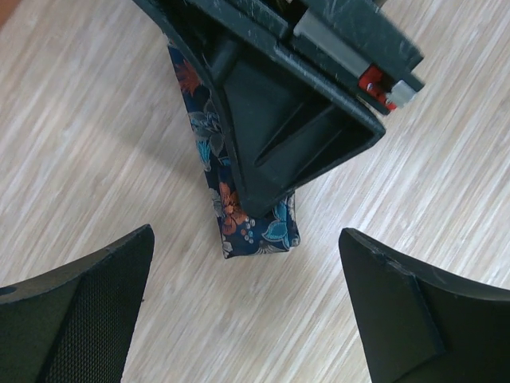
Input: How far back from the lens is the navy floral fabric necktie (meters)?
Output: Its depth is about 0.171 m.
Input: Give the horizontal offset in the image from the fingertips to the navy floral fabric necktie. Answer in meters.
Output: 0.001 m left, more or less.
